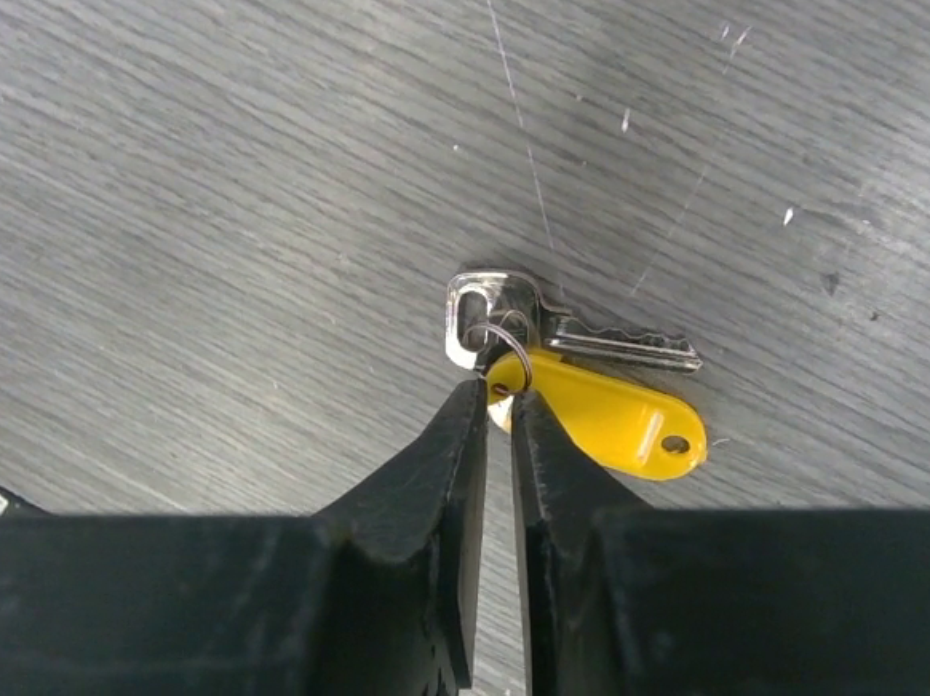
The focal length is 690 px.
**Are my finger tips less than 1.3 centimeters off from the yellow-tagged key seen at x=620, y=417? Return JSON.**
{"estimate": false}

